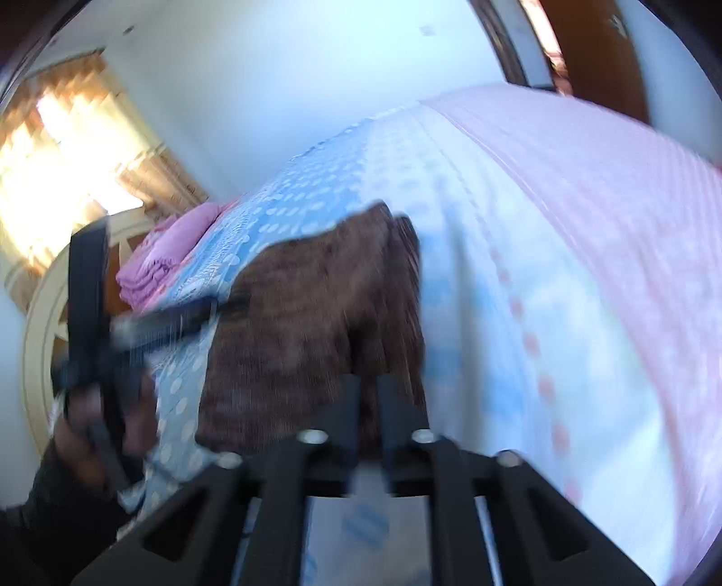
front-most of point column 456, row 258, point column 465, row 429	point column 465, row 429
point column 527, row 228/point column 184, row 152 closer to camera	point column 527, row 228
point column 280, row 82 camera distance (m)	1.472
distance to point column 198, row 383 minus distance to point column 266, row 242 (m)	-0.201
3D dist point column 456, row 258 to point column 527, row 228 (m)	0.077
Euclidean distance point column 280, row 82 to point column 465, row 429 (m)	2.320
